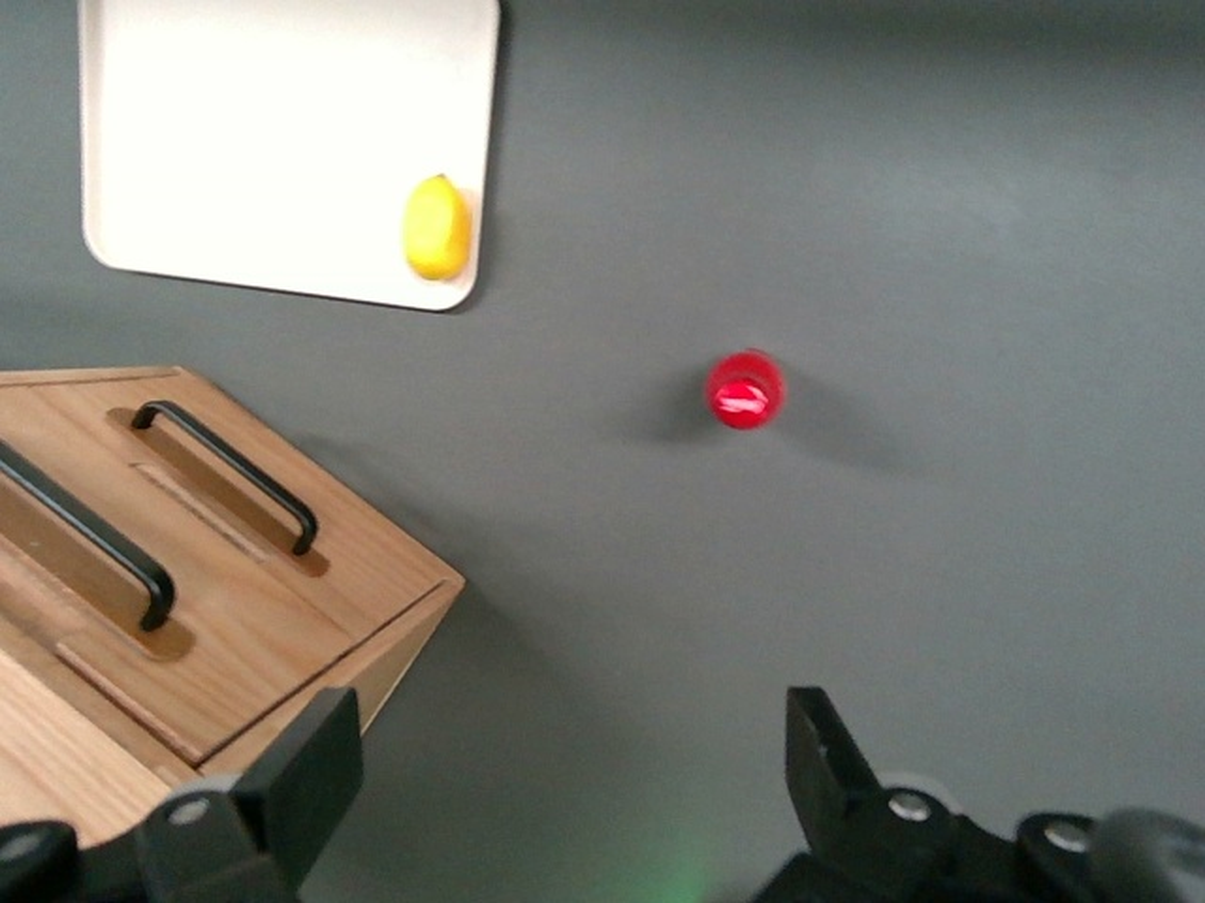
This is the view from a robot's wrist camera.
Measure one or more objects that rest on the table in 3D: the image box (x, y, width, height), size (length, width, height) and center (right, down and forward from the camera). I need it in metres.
red cylindrical object: [704, 348, 83, 81]; [0.047, 0.038, 0.186]; [0.099, -0.049, 0.503] m

